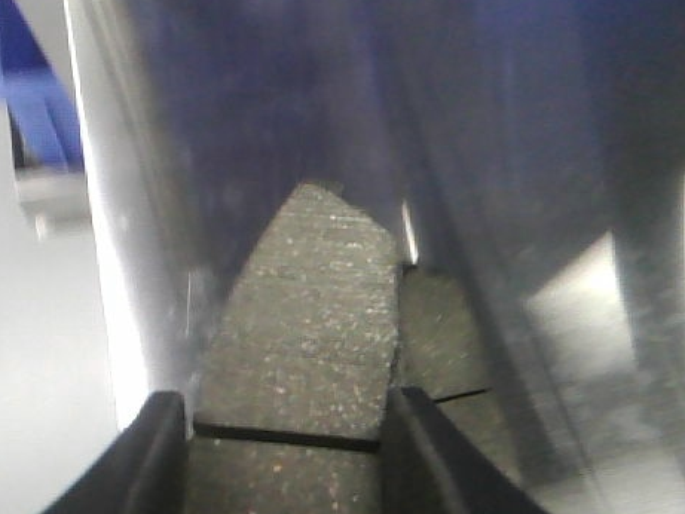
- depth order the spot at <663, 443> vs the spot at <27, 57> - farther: the spot at <27, 57>
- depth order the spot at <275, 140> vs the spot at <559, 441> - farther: the spot at <275, 140>
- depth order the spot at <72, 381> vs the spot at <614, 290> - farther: the spot at <72, 381>
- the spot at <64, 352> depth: 113cm
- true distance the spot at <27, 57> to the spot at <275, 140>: 54cm
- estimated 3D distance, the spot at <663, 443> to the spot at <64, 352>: 101cm
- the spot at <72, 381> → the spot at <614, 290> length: 97cm
